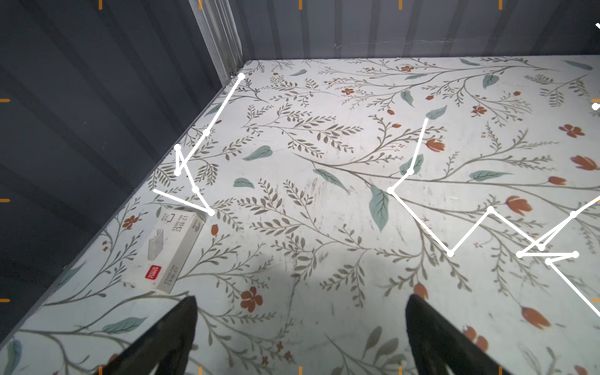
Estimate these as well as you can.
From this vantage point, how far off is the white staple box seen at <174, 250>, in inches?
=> 6.0in
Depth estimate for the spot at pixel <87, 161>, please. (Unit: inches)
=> 9.2in
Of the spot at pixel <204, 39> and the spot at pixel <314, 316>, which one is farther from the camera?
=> the spot at pixel <204, 39>
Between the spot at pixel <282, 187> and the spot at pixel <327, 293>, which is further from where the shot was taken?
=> the spot at pixel <282, 187>
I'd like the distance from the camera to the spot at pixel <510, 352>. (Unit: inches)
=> 4.3in
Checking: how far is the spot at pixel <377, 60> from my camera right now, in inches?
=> 12.4in
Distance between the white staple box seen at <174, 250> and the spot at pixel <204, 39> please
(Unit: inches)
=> 14.6in
